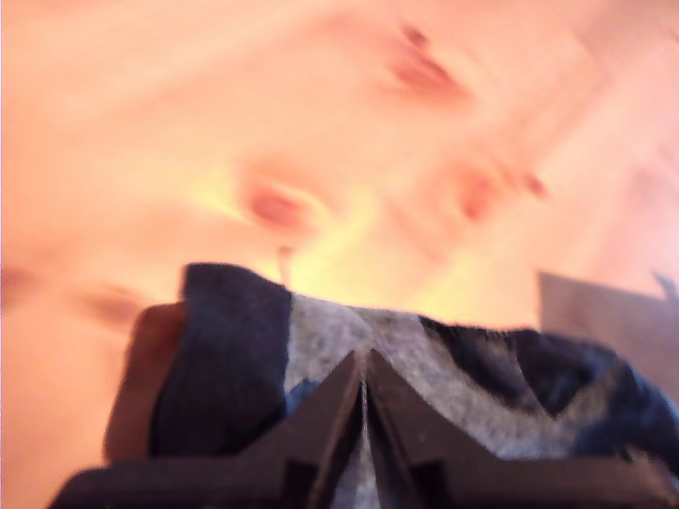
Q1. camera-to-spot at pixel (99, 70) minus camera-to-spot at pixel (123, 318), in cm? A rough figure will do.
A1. 3

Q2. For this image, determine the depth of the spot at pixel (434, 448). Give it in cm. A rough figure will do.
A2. 8

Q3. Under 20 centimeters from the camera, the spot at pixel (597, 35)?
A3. no

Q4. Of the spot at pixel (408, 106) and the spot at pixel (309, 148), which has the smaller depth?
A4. spot at pixel (309, 148)

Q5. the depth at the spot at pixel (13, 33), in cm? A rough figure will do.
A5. 19

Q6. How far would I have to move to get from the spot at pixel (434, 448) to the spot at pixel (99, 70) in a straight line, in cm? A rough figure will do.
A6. 19

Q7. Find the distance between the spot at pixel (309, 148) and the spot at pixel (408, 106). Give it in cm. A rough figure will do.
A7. 7

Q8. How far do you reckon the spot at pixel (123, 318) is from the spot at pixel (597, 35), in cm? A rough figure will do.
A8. 37

